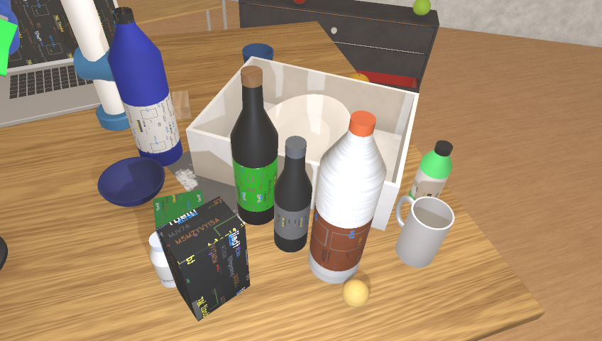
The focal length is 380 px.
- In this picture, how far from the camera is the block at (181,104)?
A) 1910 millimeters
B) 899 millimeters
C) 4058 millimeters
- B)
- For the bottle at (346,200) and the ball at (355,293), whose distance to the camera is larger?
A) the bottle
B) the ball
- B)
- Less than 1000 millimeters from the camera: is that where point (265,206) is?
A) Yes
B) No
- A)
